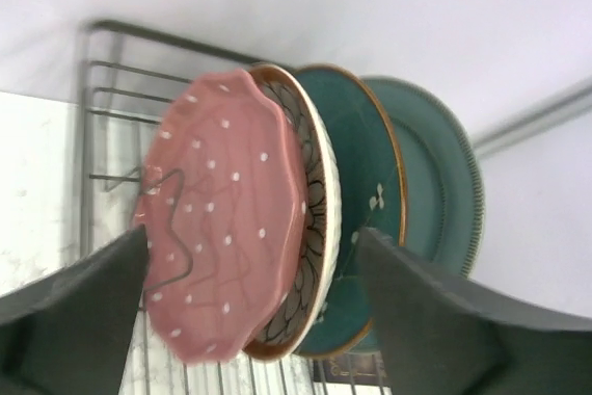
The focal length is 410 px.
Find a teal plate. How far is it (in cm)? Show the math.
Pixel: (374, 184)
Edge pixels: (351, 74), (351, 346)
Span in the image = 346 − 74 = 272 px
Actual span ≈ 17.1 cm
Depth = focal length × actual span / span in the image = 410 × 17.1 / 272 = 25.8 cm
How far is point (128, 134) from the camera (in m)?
0.39
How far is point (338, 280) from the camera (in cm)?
27.5
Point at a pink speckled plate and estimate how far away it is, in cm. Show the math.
Pixel: (221, 206)
Edge pixels: (198, 362), (241, 70)
Span in the image = √((241 − 198)² + (362 − 70)²) = 295 px
Actual span ≈ 18.8 cm
Depth = focal length × actual span / span in the image = 410 × 18.8 / 295 = 26.1 cm
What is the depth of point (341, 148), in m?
0.28
